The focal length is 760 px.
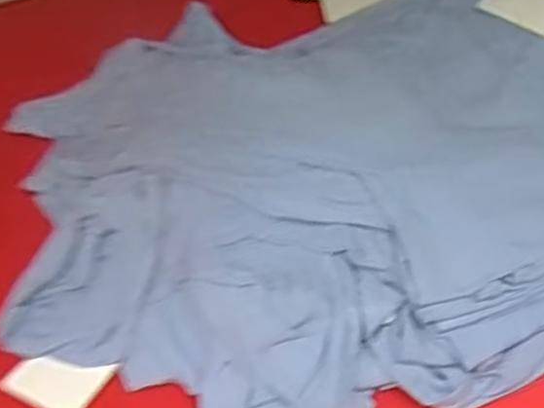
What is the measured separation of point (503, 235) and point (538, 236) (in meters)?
0.02

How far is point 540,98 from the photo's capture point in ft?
1.74

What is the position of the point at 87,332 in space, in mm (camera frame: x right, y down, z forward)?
(-109, 79, 501)

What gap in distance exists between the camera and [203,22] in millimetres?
718

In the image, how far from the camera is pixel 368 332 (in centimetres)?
43.7

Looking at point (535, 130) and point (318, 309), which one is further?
point (535, 130)

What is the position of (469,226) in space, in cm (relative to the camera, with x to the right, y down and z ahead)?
(12.0, 1.3, 45.7)

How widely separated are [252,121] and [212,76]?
65 mm

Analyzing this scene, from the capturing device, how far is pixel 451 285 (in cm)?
43.1

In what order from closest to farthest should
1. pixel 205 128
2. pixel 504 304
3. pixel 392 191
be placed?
pixel 504 304
pixel 392 191
pixel 205 128

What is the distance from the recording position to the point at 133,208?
0.52 m

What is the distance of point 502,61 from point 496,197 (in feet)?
0.48

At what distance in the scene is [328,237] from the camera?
1.507ft

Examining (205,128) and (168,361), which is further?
(205,128)

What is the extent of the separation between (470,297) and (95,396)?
0.23 m

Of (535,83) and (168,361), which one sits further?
(535,83)

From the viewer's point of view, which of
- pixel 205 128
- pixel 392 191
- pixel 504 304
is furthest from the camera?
pixel 205 128

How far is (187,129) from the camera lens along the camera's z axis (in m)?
0.53

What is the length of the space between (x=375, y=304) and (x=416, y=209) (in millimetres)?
65

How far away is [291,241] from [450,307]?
0.10 m

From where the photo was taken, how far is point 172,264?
48.5 centimetres

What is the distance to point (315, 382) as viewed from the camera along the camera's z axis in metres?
0.42

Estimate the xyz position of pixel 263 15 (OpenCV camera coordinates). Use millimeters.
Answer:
(-5, -178, 763)
